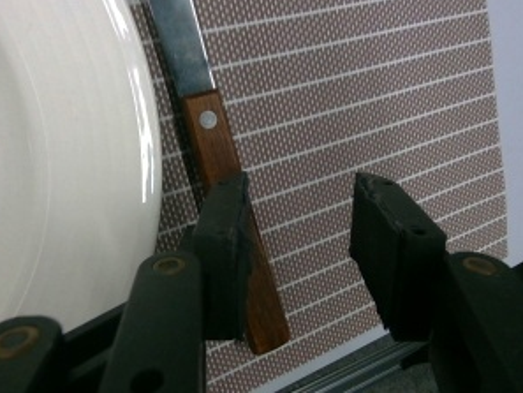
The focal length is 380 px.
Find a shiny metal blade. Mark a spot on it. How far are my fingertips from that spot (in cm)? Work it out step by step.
Where the fingertips would meet: pixel (299, 203), depth ≈ 11.2 cm
Shiny metal blade: pixel (191, 44), depth ≈ 13.0 cm
Ahead = object depth - fingertip depth = 13.0 - 11.2 = 1.8 cm
Right of the fingertips ≈ -3.5 cm
Down from the fingertips ≈ -5.3 cm
Distance = √(ahead² + right² + down²) = √(1.8² + (-3.5)² + (-5.3)²) = 6.6 cm
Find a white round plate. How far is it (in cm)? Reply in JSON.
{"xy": [29, 141], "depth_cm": 9.6}
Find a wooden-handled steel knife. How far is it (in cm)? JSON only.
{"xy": [205, 141], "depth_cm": 12.7}
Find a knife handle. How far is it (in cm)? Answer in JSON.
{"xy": [268, 330], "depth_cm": 14.3}
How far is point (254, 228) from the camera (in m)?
0.13
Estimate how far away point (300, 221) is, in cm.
15.5
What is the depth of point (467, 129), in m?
0.18
